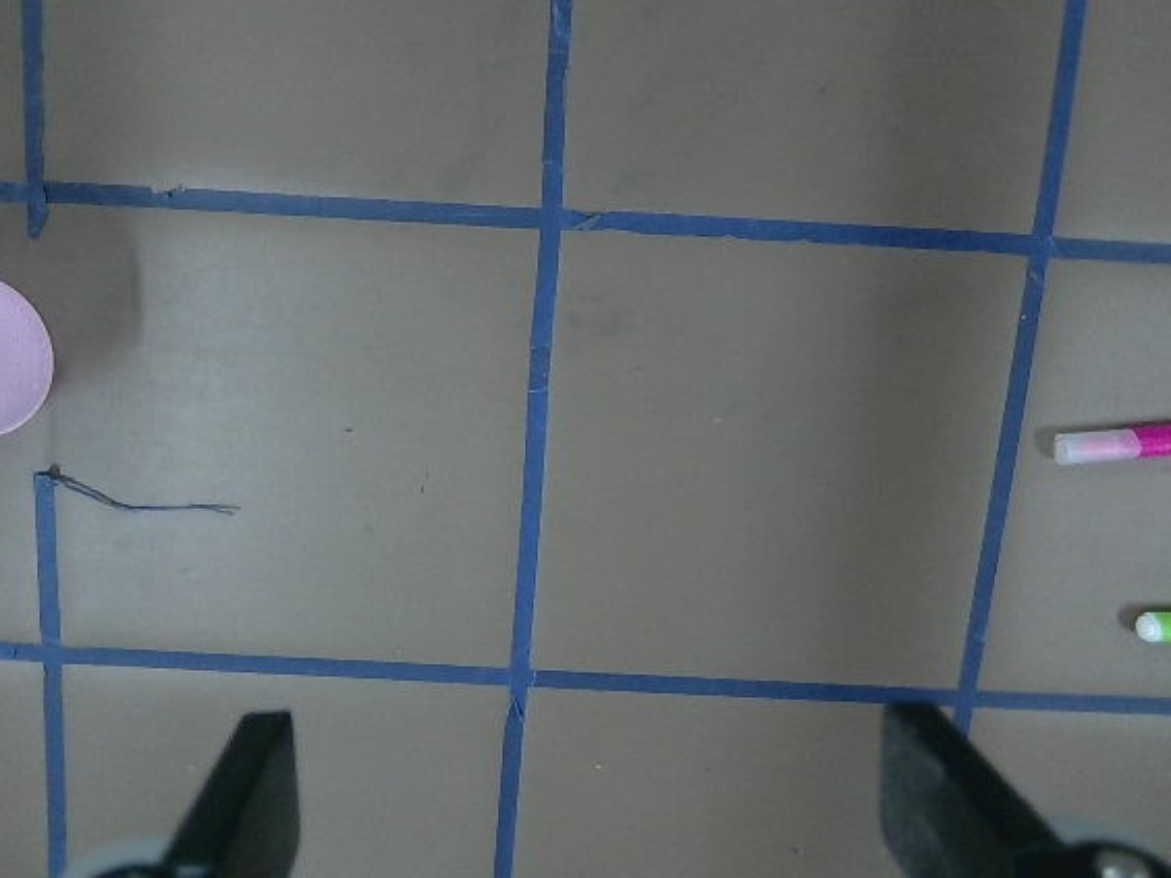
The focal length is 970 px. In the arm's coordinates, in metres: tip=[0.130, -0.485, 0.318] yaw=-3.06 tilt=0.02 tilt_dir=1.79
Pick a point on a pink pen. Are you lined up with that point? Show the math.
Pink pen: pixel (1113, 441)
Going straight down, the gripper lands at: (534, 410)
Offset right in the image ≈ 0.287 m
Offset up in the image ≈ -0.021 m
Image right, in the arm's axes = (cos(yaw), sin(yaw)) = (cos(-3.06), sin(-3.06)) = (-0.997, -0.082)
Image up, in the arm's axes = (-sin(yaw), cos(yaw)) = (0.082, -0.997)
Move = offset right · image right + offset up · image up = 0.287 · (-0.997, -0.082) + (-0.021) · (0.082, -0.997) = (-0.288, -0.003) m
Goal = tip + move = (0.130, -0.485) + (-0.288, -0.003) = (-0.158, -0.488) m
Length of the move = √((-0.288)² + (-0.003)²) = 0.288 m
Lined up (within 0.02 m)? 0.288 ≥ 0.02, so no
